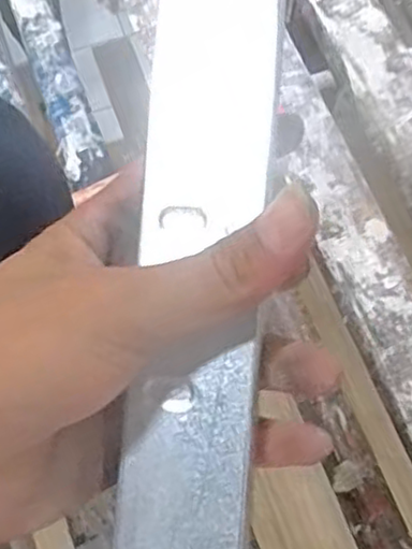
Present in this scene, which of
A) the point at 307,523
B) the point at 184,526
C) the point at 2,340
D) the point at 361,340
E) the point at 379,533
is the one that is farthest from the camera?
the point at 307,523

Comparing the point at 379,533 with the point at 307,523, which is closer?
the point at 379,533

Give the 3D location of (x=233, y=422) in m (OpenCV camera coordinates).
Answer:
(0.008, 0.043, 0.211)

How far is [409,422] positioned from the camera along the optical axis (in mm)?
590

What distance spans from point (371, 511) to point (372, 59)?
43.6cm

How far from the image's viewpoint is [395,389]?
603 mm

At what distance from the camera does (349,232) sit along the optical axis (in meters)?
0.66

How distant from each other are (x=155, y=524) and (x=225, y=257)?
0.08 metres

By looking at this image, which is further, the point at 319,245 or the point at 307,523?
the point at 307,523

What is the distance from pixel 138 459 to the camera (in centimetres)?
21.0

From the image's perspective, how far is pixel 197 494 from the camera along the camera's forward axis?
20.8 centimetres

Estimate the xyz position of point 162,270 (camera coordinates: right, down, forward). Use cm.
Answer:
(-1.2, -0.1, 20.1)

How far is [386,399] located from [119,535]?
17.16 inches

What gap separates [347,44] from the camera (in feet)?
2.49

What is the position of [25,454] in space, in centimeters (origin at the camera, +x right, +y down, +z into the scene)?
(-4.7, 4.7, 18.9)

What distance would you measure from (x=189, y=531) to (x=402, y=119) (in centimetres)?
59.2

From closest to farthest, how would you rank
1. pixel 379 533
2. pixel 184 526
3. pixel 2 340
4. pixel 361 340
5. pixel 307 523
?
pixel 2 340, pixel 184 526, pixel 379 533, pixel 361 340, pixel 307 523

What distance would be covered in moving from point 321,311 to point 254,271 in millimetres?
462

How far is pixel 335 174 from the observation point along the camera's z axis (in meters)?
0.69

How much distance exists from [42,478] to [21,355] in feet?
0.13

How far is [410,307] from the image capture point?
0.63 meters

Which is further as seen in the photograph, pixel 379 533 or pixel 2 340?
pixel 379 533

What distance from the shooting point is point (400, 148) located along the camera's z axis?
2.319 feet
